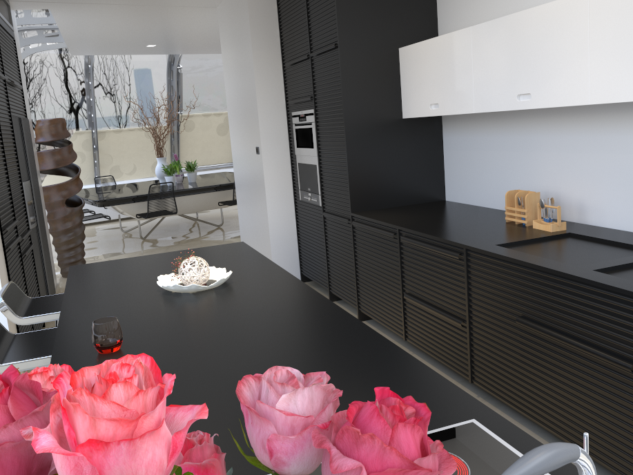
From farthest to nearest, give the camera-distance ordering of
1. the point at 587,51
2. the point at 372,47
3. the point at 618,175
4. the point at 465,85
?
the point at 372,47 → the point at 465,85 → the point at 618,175 → the point at 587,51

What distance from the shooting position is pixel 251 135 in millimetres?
6039

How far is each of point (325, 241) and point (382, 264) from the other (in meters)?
1.09

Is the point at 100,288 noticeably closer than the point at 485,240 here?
Yes

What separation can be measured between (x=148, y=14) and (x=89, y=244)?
3.91 m

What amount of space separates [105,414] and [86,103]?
1199 cm

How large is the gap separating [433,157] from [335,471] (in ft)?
15.2

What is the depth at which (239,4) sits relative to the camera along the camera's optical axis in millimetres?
5799

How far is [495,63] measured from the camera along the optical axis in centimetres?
348

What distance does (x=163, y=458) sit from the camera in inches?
9.4

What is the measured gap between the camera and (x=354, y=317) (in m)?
2.16

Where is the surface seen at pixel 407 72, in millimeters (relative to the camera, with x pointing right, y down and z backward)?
(664, -1201, -4445)

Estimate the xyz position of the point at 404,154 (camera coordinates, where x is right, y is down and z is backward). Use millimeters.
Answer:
(669, -630, -4664)

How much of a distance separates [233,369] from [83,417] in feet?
5.24

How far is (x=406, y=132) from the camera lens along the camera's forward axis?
15.2ft

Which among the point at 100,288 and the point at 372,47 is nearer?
the point at 100,288

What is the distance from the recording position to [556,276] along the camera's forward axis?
2574 mm

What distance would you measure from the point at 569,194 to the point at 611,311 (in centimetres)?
141

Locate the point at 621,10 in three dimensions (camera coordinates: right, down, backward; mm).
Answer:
(1317, -982, -2629)

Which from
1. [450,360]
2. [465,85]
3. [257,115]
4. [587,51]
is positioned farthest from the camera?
[257,115]

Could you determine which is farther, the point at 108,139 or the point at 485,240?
the point at 108,139

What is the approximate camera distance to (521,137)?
12.8 ft

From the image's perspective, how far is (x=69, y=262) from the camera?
278 inches
